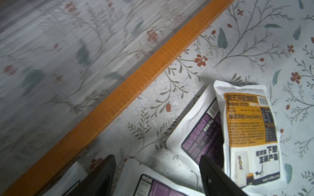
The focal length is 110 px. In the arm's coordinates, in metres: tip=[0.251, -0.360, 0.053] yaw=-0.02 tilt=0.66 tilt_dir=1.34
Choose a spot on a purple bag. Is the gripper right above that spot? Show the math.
Purple bag: at (152, 184)
Where the gripper would land: (151, 147)
Gap right in the picture ≈ 0.000 m
Gap up in the picture ≈ -0.033 m
Picture right, in the arm's axes = (cos(yaw), sin(yaw)) = (cos(-0.02), sin(-0.02)) = (1.000, -0.020)
Picture up, in the arm's axes = (-sin(yaw), cos(yaw)) = (0.020, 1.000)
Move = gap right · picture right + gap up · picture up = 0.000 · (1.000, -0.020) + (-0.033) · (0.020, 1.000) = (-0.001, -0.033) m
Goal = tip + move = (0.251, -0.360) + (-0.001, -0.033) = (0.250, -0.393) m
Distance to move = √((-0.001)² + (-0.033)²) = 0.033 m
Lined up (within 0.02 m)? 0.033 ≥ 0.02, so no
